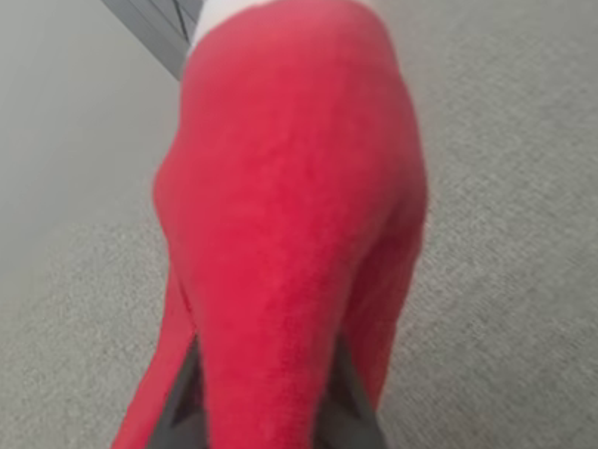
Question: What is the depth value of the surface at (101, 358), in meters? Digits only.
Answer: 0.306

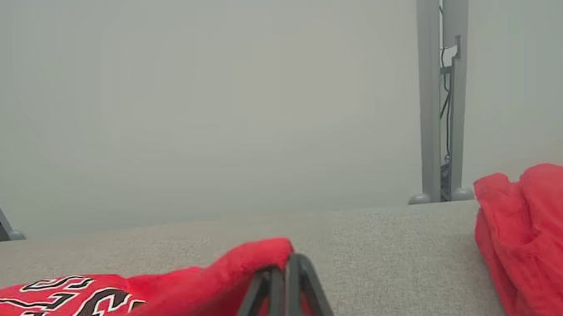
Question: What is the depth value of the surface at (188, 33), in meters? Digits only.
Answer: 0.727

